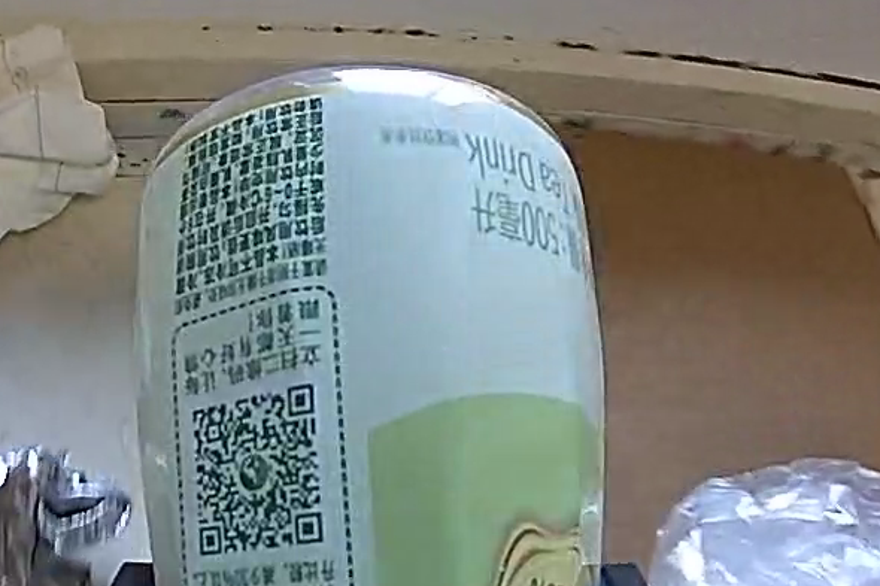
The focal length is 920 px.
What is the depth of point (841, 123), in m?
0.321
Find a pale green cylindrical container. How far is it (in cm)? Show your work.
Pixel: (366, 270)
Edges: (151, 530), (599, 517)
Size in pixels = √((599 − 151)² + (530 − 517)²) = 448 px
Real size ≈ 4.9 cm
Depth = focal length × real size / size in pixels = 920 × 4.9 / 448 = 10.1 cm
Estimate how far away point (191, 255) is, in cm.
10.0
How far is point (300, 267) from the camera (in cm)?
9.3
